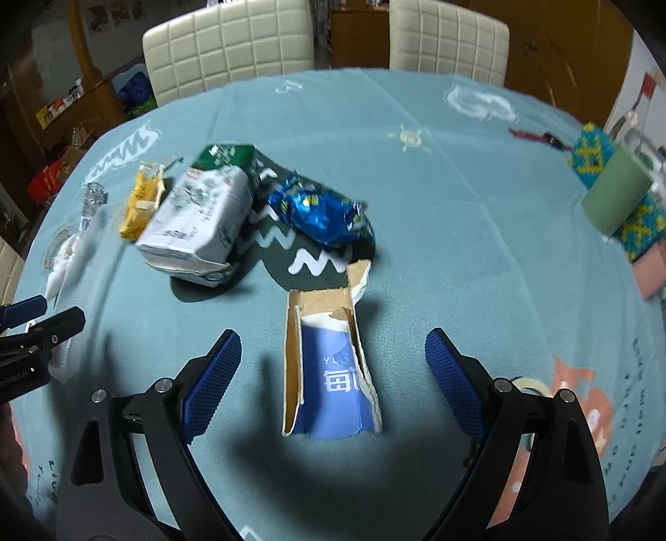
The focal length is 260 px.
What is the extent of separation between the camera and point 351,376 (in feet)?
0.41

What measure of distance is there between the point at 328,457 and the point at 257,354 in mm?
69

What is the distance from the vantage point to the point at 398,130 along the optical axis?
0.25 m

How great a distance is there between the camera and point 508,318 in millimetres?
140

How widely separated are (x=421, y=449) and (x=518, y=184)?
0.26 m

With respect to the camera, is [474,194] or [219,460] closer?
[219,460]

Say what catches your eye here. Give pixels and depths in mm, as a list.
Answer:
- torn blue carton (333, 375): 126 mm

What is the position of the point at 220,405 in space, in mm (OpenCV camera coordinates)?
(-62, 77, 118)

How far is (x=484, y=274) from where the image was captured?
15.7cm

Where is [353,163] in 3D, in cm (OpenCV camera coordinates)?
(1.9, -9.3, 21.8)

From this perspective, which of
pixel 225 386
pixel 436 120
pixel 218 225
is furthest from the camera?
pixel 436 120

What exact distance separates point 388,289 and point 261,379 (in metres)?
0.09

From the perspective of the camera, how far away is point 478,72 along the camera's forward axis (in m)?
0.49

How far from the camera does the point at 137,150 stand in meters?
0.27

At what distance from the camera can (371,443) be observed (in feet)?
0.35

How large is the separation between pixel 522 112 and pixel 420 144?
0.34m

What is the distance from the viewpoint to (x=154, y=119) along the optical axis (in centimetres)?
33.2

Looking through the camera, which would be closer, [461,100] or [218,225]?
[218,225]
